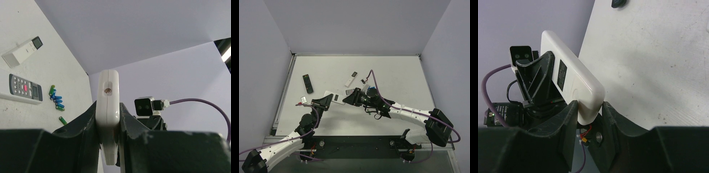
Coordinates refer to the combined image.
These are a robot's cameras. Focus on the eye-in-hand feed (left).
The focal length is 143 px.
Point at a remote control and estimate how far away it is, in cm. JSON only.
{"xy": [22, 88], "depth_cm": 30.3}
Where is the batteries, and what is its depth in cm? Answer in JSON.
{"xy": [56, 101], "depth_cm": 45.5}
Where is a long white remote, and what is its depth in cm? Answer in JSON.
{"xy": [108, 90], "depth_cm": 10.6}
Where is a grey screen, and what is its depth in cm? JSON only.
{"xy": [37, 42], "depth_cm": 39.8}
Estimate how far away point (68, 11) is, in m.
0.60
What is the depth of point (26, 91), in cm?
31.4
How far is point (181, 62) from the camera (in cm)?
96.4
